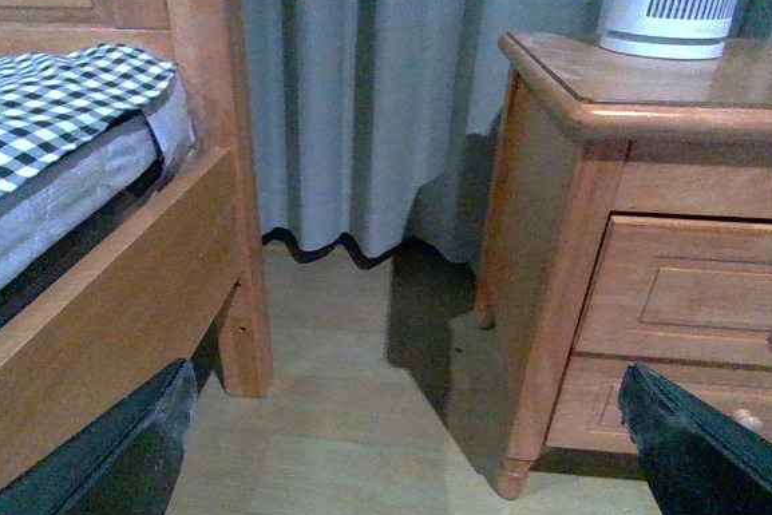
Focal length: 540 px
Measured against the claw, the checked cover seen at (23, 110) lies left.
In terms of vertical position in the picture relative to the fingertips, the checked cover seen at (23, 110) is further up.
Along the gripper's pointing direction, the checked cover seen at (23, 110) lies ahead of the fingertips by 0.29 meters.
